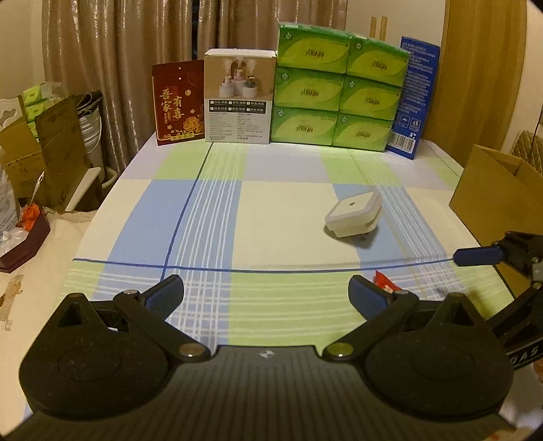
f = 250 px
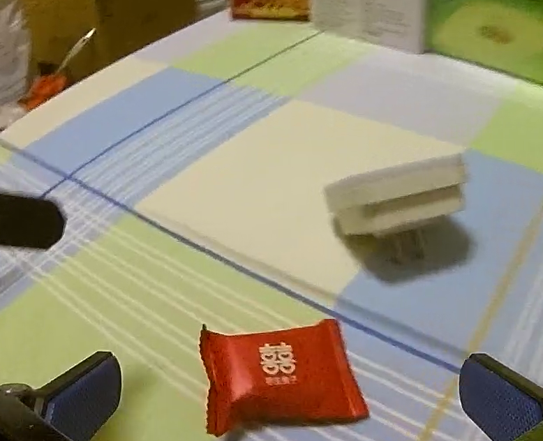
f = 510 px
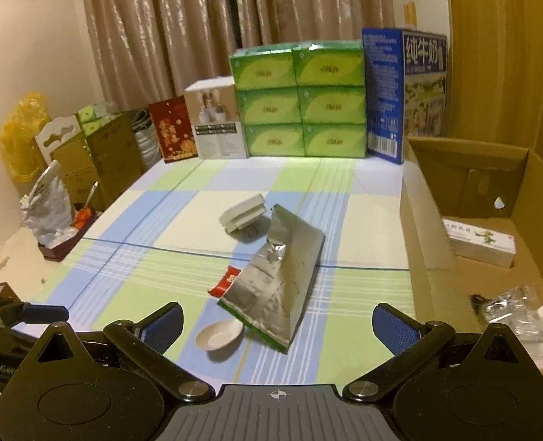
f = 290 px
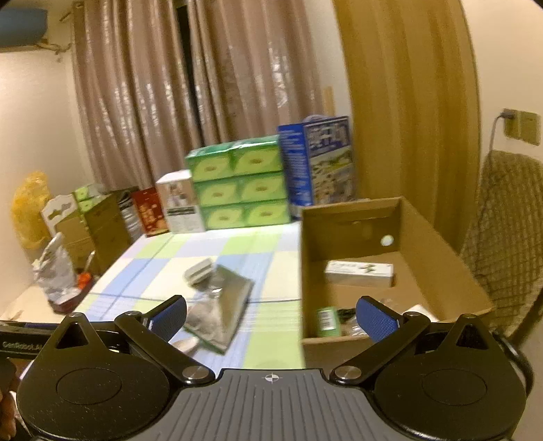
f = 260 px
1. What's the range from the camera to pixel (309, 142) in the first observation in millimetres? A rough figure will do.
approx. 518mm
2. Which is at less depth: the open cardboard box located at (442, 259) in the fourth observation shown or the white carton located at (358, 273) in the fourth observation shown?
the open cardboard box
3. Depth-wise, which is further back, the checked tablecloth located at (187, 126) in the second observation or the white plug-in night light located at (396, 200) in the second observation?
the checked tablecloth
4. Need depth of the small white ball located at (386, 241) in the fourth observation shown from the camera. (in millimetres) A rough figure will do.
approx. 530mm
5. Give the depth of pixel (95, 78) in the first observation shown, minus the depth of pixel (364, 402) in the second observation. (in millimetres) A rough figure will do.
855mm
